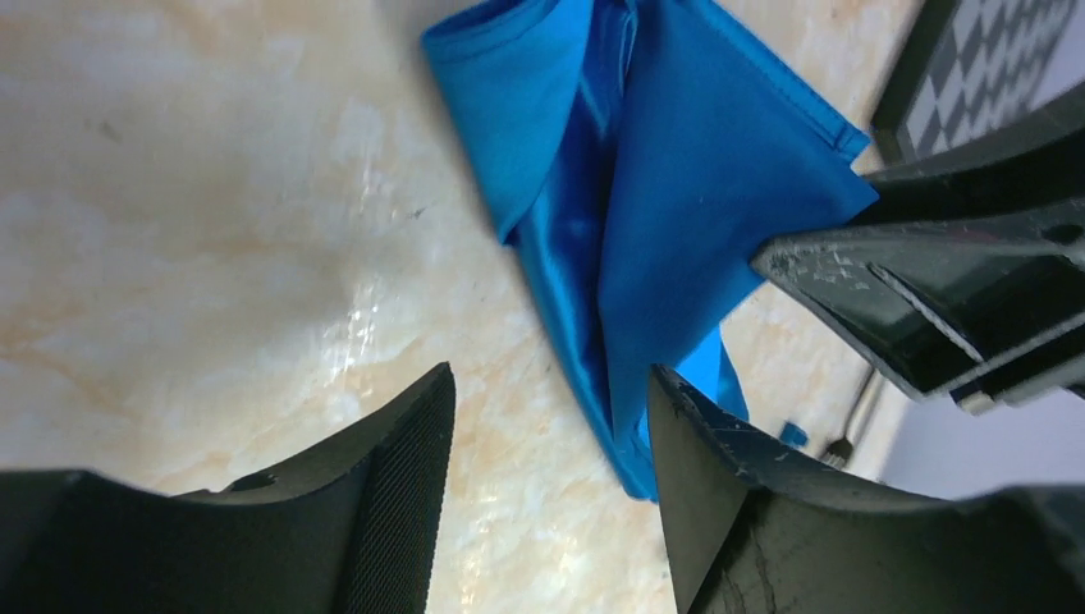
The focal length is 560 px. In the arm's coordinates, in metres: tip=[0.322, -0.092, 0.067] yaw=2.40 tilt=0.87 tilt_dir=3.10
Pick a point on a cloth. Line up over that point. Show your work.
Cloth: pixel (657, 147)
Where the gripper would land: (444, 323)
Error right in the picture ~ 0.058 m
Error up in the picture ~ 0.056 m
Picture right, in the arm's axes = (cos(yaw), sin(yaw)) = (cos(2.40), sin(2.40)) = (-0.737, 0.675)
Picture up, in the arm's axes = (-sin(yaw), cos(yaw)) = (-0.675, -0.737)
Move = error right * picture right + error up * picture up = 0.058 * (-0.737, 0.675) + 0.056 * (-0.675, -0.737) = (-0.081, -0.002) m
Target = tip + move = (0.322, -0.092) + (-0.081, -0.002) = (0.241, -0.094) m
Length of the move = sqrt((-0.081)**2 + (-0.002)**2) = 0.081 m
Already lined up (within 0.02 m)? 0.081 >= 0.02, so no
